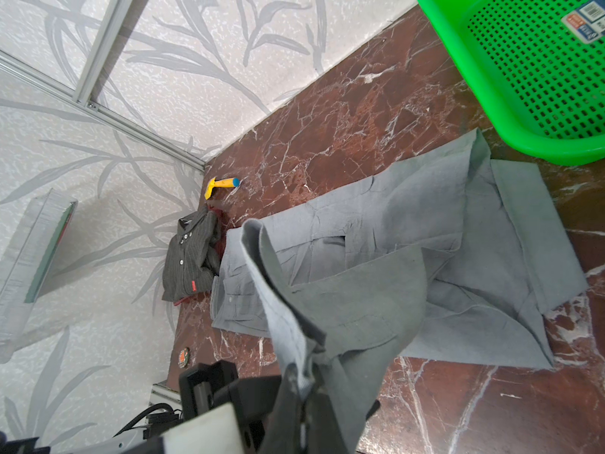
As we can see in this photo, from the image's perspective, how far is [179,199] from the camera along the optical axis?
0.949 m

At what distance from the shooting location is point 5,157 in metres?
0.628

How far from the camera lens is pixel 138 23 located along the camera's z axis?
0.581 meters

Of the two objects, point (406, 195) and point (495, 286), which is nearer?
point (495, 286)

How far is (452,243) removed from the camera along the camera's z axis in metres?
0.328

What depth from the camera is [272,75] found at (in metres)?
0.690

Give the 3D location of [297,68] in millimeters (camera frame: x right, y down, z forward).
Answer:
(-15, -386, 671)

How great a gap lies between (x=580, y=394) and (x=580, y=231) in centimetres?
14.7

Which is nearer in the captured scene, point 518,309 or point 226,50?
point 518,309

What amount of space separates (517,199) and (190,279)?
0.691 m

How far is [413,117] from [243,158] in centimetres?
51.4

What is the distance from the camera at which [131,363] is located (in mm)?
735

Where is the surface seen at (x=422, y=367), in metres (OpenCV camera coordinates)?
(0.152, 0.168, 0.324)

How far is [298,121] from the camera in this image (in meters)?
0.656

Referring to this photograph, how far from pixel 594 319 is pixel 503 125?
0.193m

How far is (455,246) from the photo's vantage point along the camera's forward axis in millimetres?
324

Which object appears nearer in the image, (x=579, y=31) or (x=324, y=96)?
(x=579, y=31)

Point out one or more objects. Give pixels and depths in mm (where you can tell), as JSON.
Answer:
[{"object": "grey shirt", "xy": [398, 243]}, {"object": "worktop", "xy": [338, 129], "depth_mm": 550}]
